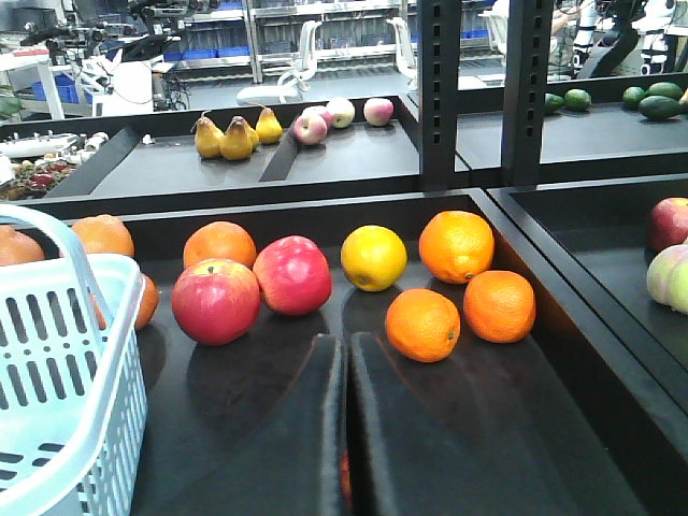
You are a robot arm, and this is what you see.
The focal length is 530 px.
> Ranking the spot at (670, 119) and the spot at (627, 276) by distance from the camera, which comes out farther?
The spot at (670, 119).
> Ranking the spot at (642, 478) and the spot at (423, 446) by distance from the camera, which comes out farther?
The spot at (642, 478).
> Ranking the spot at (621, 439) and the spot at (405, 300) by distance from the camera, which comes out farther?
The spot at (405, 300).
> Are the camera and the spot at (391, 357) separated by more than 10in? Write 1 for yes and 0 for no.
1
> How much is the distance from the spot at (423, 446) to the spot at (642, 478)?
15.8in.
